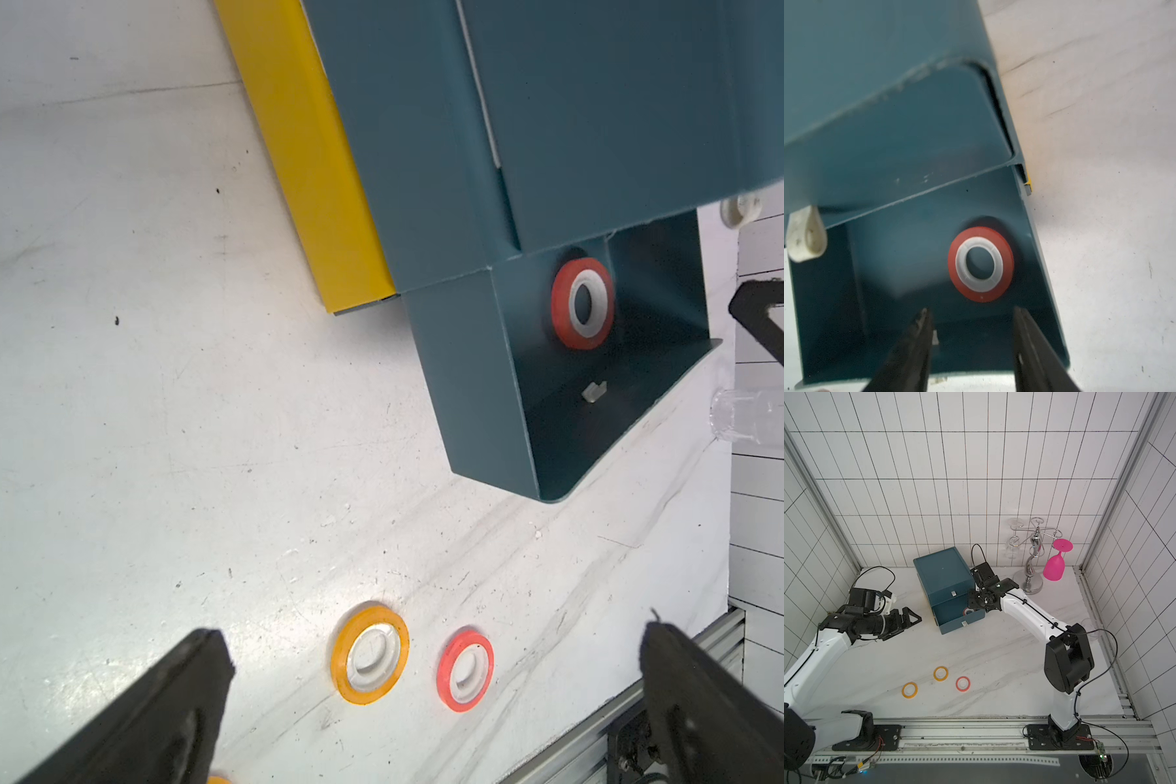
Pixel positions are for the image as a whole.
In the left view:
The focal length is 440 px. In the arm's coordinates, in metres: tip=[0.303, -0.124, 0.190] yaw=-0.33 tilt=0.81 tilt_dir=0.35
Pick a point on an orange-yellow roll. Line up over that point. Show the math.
Orange-yellow roll: at (369, 654)
Spot straight below the gripper: (207, 497)
Offset right in the picture ≈ 0.102 m
Offset up in the picture ≈ -0.114 m
Picture right, in the arm's axes = (cos(yaw), sin(yaw)) = (cos(-0.33), sin(-0.33)) = (0.946, -0.324)
Picture up, in the arm's axes = (-sin(yaw), cos(yaw)) = (0.324, 0.946)
Move = offset right * picture right + offset up * picture up = 0.102 * (0.946, -0.324) + (-0.114) * (0.324, 0.946) = (0.060, -0.141) m
Target = tip + move = (0.303, -0.124) + (0.060, -0.141) = (0.363, -0.265) m
Distance to move = sqrt(0.060^2 + (-0.141)^2) = 0.153 m
Lined up before moving (within 0.02 m)? 0.153 >= 0.02, so no
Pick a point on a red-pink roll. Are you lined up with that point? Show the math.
Red-pink roll: at (464, 668)
Spot straight below the gripper: (207, 497)
Offset right in the picture ≈ 0.193 m
Offset up in the picture ≈ -0.156 m
Picture right, in the arm's axes = (cos(yaw), sin(yaw)) = (cos(-0.33), sin(-0.33)) = (0.946, -0.324)
Picture up, in the arm's axes = (-sin(yaw), cos(yaw)) = (0.324, 0.946)
Move = offset right * picture right + offset up * picture up = 0.193 * (0.946, -0.324) + (-0.156) * (0.324, 0.946) = (0.132, -0.210) m
Target = tip + move = (0.303, -0.124) + (0.132, -0.210) = (0.435, -0.334) m
Distance to move = sqrt(0.132^2 + (-0.210)^2) = 0.248 m
Lined up (within 0.02 m)? 0.248 >= 0.02, so no
